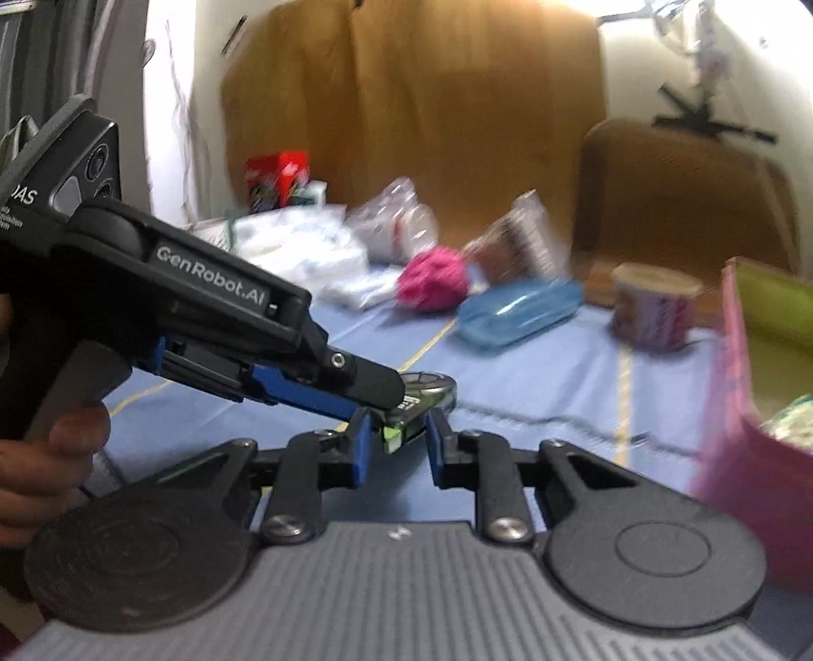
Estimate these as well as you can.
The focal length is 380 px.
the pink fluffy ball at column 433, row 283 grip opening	0.06 meters
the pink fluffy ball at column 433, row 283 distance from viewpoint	0.31 meters
